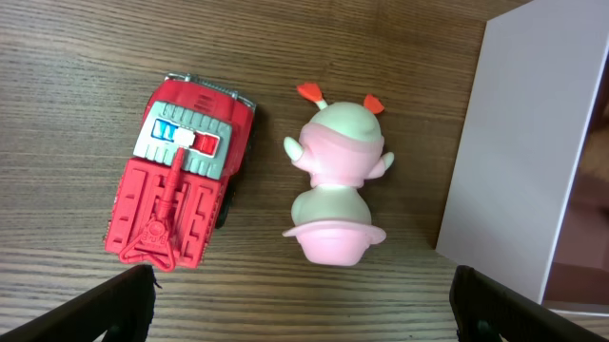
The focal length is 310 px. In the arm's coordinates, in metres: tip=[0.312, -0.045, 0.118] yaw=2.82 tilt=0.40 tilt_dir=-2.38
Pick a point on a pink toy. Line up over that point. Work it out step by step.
Pink toy: pixel (337, 150)
Going straight down, the gripper lands at: (267, 199)
Gap right in the picture ≈ 0.038 m
Gap up in the picture ≈ 0.037 m
Picture right, in the arm's axes = (cos(yaw), sin(yaw)) = (cos(2.82), sin(2.82)) = (-0.949, 0.316)
Picture up, in the arm's axes = (-sin(yaw), cos(yaw)) = (-0.316, -0.949)
Move = gap right * picture right + gap up * picture up = 0.038 * (-0.949, 0.316) + 0.037 * (-0.316, -0.949) = (-0.048, -0.023) m
New position = tip + move = (0.312, -0.045) + (-0.048, -0.023) = (0.264, -0.068) m
Distance to move = sqrt((-0.048)^2 + (-0.023)^2) = 0.053 m
Lined up before moving (within 0.02 m)? 0.053 >= 0.02, so no
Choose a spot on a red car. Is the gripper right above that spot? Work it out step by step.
Red car: pixel (172, 200)
Going straight down, the gripper lands at: (267, 199)
Gap right in the picture ≈ -0.050 m
Gap up in the picture ≈ 0.014 m
Picture right, in the arm's axes = (cos(yaw), sin(yaw)) = (cos(2.82), sin(2.82)) = (-0.949, 0.316)
Picture up, in the arm's axes = (-sin(yaw), cos(yaw)) = (-0.316, -0.949)
Move = gap right * picture right + gap up * picture up = -0.050 * (-0.949, 0.316) + 0.014 * (-0.316, -0.949) = (0.043, -0.029) m
New position = tip + move = (0.312, -0.045) + (0.043, -0.029) = (0.355, -0.074) m
Distance to move = sqrt(0.043^2 + (-0.029)^2) = 0.052 m
Lined up (within 0.02 m)? 0.052 >= 0.02, so no
